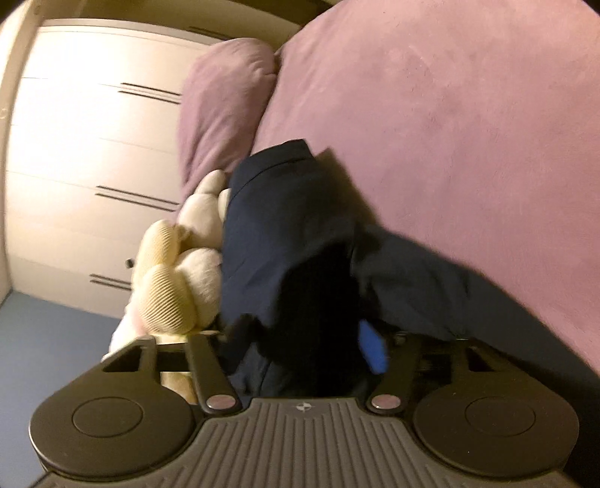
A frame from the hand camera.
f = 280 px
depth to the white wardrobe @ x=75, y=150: 1.444 metres
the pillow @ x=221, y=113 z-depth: 0.579 metres
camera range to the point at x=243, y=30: 2.398 metres
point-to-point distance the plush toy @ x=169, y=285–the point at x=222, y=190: 0.269 metres
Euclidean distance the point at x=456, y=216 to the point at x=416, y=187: 0.036 metres
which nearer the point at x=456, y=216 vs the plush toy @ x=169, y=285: the point at x=456, y=216
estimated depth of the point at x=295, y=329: 0.134 metres
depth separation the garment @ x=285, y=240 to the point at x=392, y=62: 0.032 metres
